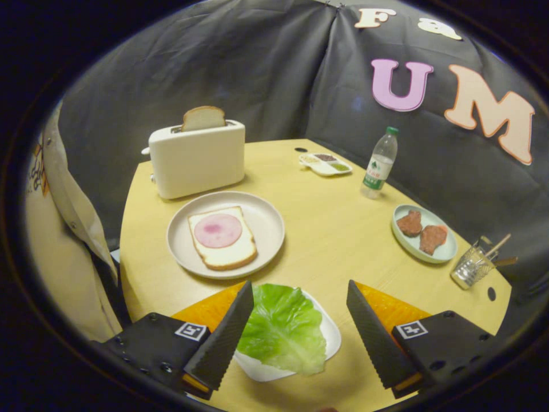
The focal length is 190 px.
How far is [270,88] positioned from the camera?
0.809 meters

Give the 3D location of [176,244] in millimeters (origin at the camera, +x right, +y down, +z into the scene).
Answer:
(-168, 70, 282)

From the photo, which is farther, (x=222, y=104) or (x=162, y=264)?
(x=222, y=104)

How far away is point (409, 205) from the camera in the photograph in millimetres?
402

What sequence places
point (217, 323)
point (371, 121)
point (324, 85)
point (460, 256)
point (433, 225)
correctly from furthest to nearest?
point (324, 85) → point (371, 121) → point (433, 225) → point (460, 256) → point (217, 323)

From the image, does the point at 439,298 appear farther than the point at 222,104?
No

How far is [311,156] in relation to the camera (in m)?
0.641

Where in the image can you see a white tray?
[331,337]

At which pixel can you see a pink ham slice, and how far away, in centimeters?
[219, 230], 30.1 centimeters

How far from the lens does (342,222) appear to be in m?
0.392

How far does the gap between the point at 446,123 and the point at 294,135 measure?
792 mm

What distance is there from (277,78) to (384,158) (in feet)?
2.610

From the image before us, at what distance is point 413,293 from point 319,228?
24.5 cm

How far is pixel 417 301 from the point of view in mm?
213

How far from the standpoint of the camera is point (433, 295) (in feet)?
0.697

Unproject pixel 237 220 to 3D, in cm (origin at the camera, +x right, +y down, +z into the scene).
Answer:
(-6.6, 2.8, 32.3)

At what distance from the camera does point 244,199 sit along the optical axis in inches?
15.17

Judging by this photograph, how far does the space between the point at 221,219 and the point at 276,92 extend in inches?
34.97

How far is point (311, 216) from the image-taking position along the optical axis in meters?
0.410
